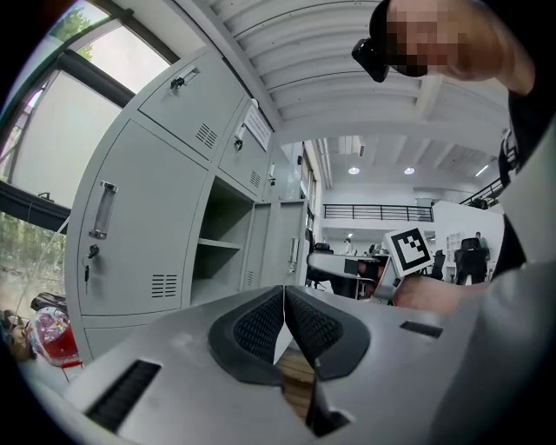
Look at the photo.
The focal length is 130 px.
the surface at <376, 255> depth ... 16cm
distance to the surface at <277, 136> minus distance to the surface at <163, 247> ... 140cm
the surface at <380, 167> observed depth ... 474cm
the surface at <394, 199> depth value ... 501cm
closer: the surface at <228, 251> or the surface at <307, 134> ... the surface at <228, 251>
distance between the surface at <307, 134> and the surface at <394, 199> ... 617cm
